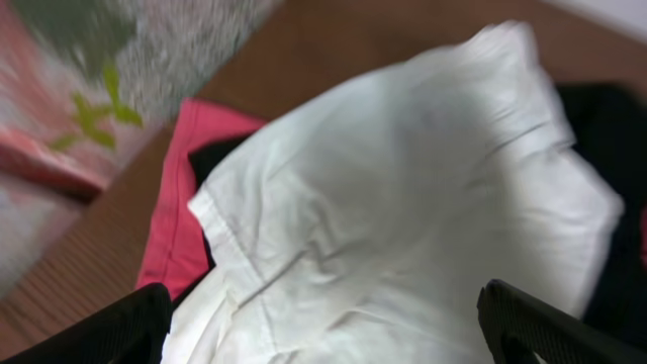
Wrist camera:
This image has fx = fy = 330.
What left/right and up/down correction puts the black garment at 605,112 dead ahead of the jaws? Reply in plain English.
22.8 centimeters right and 0.7 centimeters up to line up with the black garment at 605,112.

After a 10 centimeters push forward along its pointing axis, is the end effector still shy of the black garment at 605,112? (Y/N)
Y

